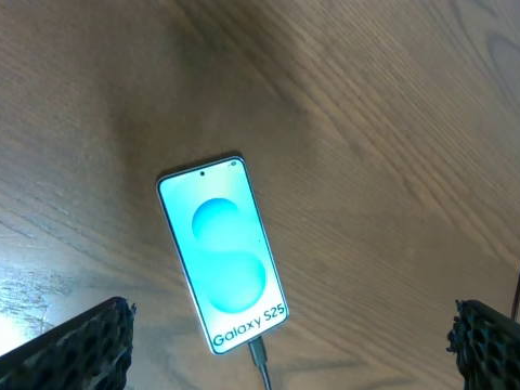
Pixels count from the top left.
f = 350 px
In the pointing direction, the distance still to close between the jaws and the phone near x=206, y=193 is 0.170 metres.
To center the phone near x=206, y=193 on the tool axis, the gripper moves 0.065 metres left and 0.044 metres down.
